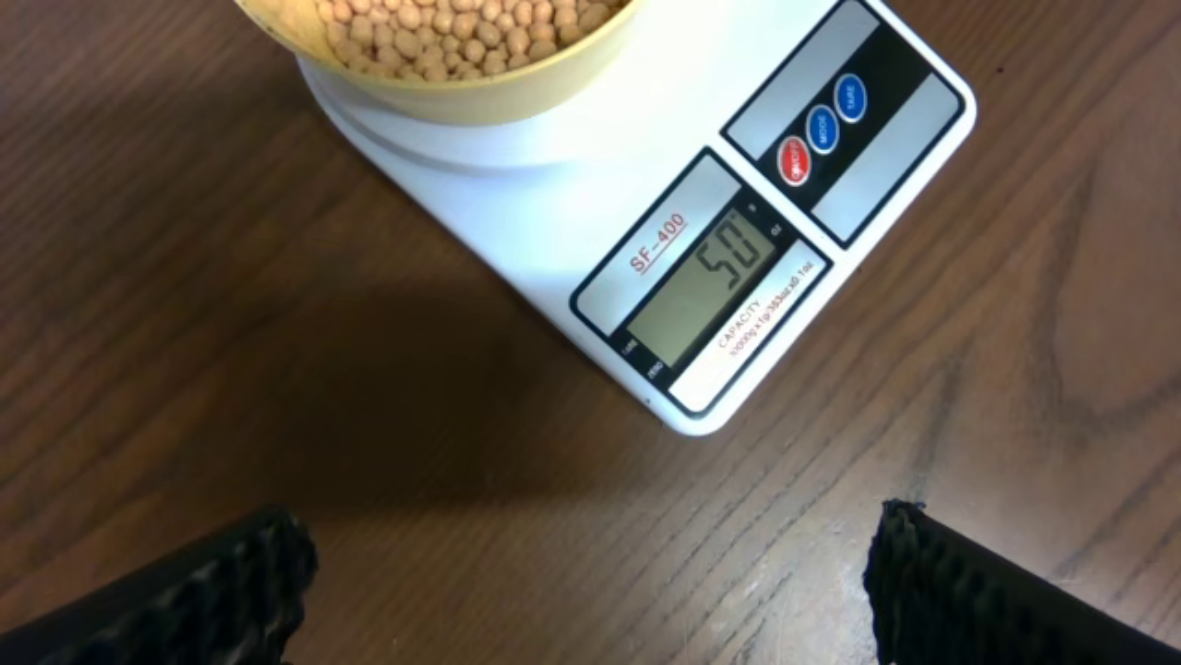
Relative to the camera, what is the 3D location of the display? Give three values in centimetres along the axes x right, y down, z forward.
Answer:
(3.2, -1.4, 18.0)
